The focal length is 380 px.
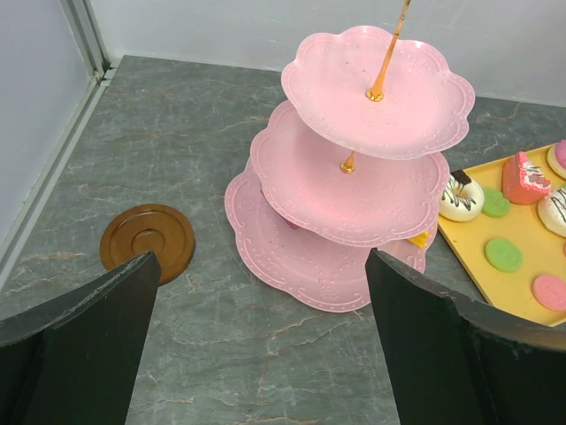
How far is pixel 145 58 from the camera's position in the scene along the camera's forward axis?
0.645m

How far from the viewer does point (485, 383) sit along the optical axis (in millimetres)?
72

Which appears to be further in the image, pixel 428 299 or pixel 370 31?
pixel 370 31

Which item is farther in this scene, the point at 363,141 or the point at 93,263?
the point at 93,263

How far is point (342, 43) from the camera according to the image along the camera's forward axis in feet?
1.139

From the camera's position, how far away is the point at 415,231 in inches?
14.22

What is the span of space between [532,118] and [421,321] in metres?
0.686

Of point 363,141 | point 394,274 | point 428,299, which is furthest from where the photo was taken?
point 363,141

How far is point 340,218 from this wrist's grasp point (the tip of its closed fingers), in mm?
236

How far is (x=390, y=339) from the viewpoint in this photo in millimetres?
124

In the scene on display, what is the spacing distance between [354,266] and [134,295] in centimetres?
36.8

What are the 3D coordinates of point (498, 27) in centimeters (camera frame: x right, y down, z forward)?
(31.7, -27.2, 57.2)

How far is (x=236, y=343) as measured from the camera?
40.2 centimetres

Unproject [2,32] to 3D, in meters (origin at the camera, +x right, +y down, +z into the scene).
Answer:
(-0.342, -0.219, 0.446)

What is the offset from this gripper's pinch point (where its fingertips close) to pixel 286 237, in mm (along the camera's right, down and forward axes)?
(12, 12, 320)

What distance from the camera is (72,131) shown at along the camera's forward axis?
1.935 feet

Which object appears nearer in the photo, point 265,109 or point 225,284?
point 225,284

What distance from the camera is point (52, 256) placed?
0.435m

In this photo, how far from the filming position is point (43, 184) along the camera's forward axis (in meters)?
0.537

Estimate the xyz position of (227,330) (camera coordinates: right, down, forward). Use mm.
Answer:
(-60, 127, 408)

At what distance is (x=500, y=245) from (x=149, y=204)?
0.445 metres

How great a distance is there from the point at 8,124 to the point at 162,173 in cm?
20.4

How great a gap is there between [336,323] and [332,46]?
283 millimetres

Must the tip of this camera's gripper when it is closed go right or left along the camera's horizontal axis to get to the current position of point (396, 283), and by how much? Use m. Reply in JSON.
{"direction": "right", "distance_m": 0.043}

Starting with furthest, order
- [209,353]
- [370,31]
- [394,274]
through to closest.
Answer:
[209,353]
[370,31]
[394,274]

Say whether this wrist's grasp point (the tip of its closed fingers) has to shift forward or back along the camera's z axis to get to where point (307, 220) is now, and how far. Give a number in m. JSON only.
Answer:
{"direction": "forward", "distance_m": 0.213}
